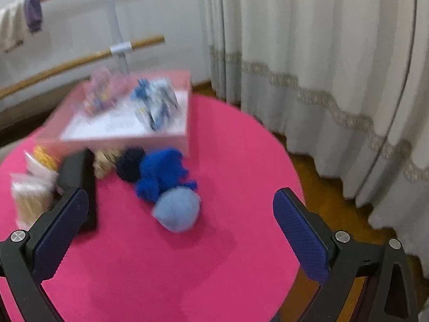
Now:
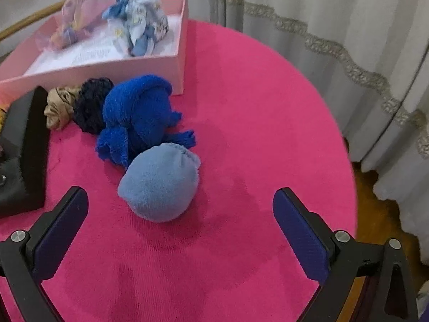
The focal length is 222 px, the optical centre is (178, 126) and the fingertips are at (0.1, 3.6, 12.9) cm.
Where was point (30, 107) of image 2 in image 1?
[83, 162]
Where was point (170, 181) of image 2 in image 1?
[184, 207]
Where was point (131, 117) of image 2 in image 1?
[158, 171]
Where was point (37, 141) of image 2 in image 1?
[90, 186]
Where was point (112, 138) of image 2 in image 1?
[147, 185]
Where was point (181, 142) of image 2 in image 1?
[188, 186]
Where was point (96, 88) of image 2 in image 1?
[134, 154]
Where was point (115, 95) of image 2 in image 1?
[147, 159]
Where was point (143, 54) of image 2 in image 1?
[160, 127]
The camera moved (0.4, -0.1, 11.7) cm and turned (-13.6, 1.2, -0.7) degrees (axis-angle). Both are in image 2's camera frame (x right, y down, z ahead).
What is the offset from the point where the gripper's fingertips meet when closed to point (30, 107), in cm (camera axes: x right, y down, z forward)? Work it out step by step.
Match in image 1: (83, 162)
Lens distortion: too large to triangulate
Estimated depth ≈ 19.4 cm
Right of the camera ≈ -15.6 cm
Down from the camera ≈ -2.1 cm
Offset = (right, down, depth) - fingertips = (-15.6, -2.1, 19.4) - (0.1, 3.6, 12.9) = (-15.7, -5.7, 6.5) cm
If I closed now, would that point be between the fingertips? no
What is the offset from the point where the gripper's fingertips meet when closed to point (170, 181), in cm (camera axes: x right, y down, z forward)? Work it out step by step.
Match in image 1: (184, 207)
Lens distortion: too large to triangulate
Estimated depth ≈ 12.4 cm
Right of the camera = (x - centre x) * depth / focal length = (170 - 178) * 12.4 / 222 = -0.4 cm
Down from the camera = (y - centre y) * depth / focal length = (181 - 126) * 12.4 / 222 = 3.1 cm
Offset = (right, down, depth) - fingertips = (-0.4, 3.1, 12.4) - (0.1, 3.6, 12.9) = (-0.5, -0.5, -0.5) cm
If I closed now, would that point be between the fingertips? yes
